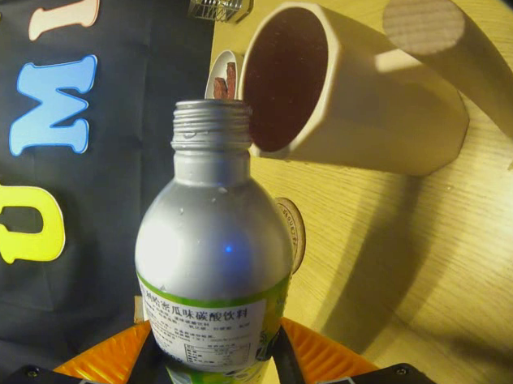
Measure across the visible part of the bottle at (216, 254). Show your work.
Physical size ≈ 5.8 cm
Opposite edges: (135, 254), (290, 254)
Apparent size = 290 - 135 = 155 px
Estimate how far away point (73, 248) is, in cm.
73.6
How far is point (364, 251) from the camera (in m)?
0.203
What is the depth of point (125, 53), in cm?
59.9
